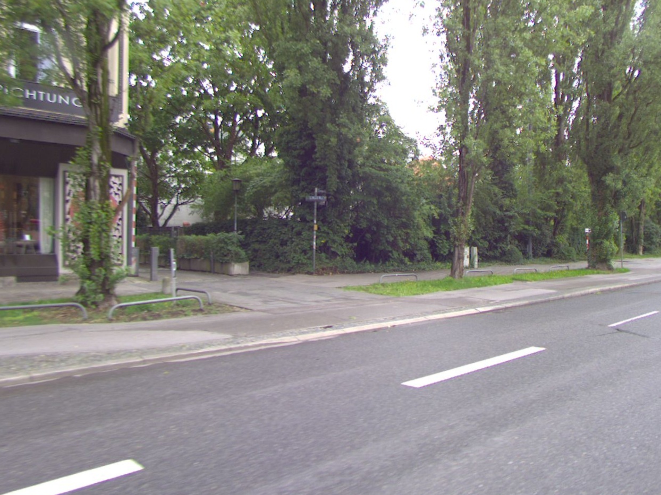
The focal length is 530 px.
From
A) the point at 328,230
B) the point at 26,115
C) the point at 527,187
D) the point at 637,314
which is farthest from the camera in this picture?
the point at 527,187

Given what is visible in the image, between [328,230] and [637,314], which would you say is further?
[328,230]

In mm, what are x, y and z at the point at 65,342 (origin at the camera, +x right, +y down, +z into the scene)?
(-3795, 1314, 7738)

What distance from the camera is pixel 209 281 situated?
703 inches

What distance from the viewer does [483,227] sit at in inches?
1144

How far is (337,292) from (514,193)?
19383mm

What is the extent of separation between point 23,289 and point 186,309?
21.1ft

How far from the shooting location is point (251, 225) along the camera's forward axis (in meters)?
25.4

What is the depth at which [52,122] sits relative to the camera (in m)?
14.6

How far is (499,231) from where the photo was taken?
30312 millimetres

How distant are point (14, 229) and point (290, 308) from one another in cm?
1515

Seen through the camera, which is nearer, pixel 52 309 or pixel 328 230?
pixel 52 309

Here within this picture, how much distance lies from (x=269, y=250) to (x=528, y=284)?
11.3m

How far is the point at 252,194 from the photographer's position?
24.3 metres

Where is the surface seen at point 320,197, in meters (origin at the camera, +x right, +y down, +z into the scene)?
(-0.38, -1.93, 21.07)

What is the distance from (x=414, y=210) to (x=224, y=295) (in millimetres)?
13448

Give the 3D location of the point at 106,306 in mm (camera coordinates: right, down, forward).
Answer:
(-4665, 1182, 11217)

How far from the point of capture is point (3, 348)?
7.38 m

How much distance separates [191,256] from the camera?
78.1 ft

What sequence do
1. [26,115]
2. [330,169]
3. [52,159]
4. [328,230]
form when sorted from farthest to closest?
[328,230]
[330,169]
[52,159]
[26,115]

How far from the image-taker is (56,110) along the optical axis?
1487cm

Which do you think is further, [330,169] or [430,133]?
[330,169]

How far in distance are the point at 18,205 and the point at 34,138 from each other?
27.6ft
